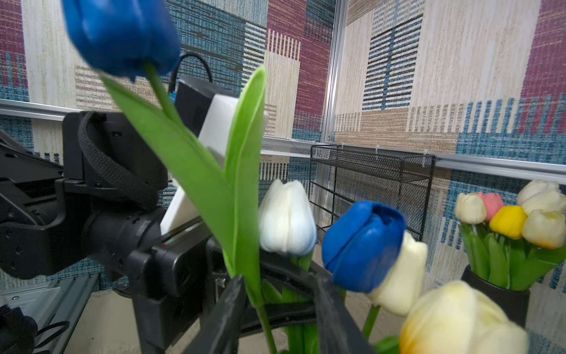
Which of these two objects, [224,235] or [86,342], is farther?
[86,342]

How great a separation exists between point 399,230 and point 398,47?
0.67m

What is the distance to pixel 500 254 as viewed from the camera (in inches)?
11.16

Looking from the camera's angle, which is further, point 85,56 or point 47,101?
point 47,101

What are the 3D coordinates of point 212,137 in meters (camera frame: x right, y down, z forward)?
(-0.035, -0.018, 0.104)

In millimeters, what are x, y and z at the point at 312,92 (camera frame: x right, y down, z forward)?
(128, -298, 771)

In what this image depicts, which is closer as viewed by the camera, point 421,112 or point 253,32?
point 421,112

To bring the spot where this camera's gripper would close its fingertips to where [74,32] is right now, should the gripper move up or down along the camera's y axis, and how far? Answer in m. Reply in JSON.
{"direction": "up", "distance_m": 0.093}

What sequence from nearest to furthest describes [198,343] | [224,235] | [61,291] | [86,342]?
[198,343] → [224,235] → [86,342] → [61,291]

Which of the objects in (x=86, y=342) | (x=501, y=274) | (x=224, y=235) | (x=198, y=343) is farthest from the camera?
(x=86, y=342)

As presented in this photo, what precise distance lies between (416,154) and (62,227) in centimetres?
61.8

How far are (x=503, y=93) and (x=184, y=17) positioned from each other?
2.467ft

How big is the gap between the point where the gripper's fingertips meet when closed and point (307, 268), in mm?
20

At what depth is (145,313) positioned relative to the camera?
9.9cm

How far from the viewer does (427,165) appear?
47.4 cm

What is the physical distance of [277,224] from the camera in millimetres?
104

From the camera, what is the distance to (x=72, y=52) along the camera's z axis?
1.469ft

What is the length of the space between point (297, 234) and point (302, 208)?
1.4 cm

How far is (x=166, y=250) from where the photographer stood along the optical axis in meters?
0.10

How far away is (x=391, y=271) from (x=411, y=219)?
53.9 centimetres

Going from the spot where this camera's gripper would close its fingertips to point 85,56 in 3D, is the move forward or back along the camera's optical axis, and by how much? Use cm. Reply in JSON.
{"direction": "back", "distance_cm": 2.7}

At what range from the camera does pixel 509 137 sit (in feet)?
1.27

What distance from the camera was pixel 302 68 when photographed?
731 millimetres

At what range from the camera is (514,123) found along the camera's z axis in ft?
1.25

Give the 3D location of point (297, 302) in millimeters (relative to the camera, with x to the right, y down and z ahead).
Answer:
(10, 65, 108)

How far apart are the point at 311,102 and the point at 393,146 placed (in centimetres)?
33.8

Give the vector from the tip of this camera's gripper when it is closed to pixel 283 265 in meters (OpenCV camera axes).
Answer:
(0.003, -0.006, 0.009)
